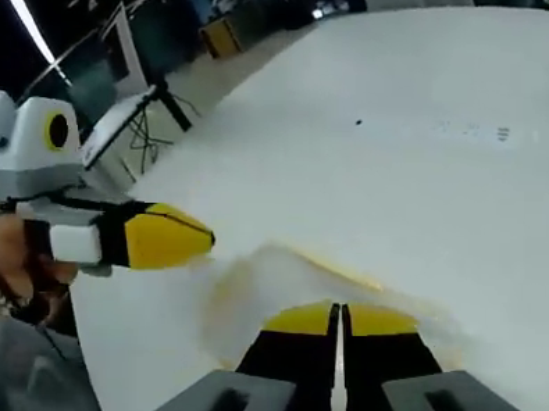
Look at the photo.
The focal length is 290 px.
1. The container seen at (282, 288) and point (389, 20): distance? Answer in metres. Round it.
0.80 metres
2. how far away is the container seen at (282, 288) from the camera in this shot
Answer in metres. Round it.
0.29 metres
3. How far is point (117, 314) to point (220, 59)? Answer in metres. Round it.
5.37 metres
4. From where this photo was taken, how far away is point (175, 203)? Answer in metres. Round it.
0.52 metres
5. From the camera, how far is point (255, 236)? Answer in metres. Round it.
0.36 metres
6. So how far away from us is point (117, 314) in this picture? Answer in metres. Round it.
0.40 metres
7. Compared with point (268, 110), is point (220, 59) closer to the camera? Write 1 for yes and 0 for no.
0
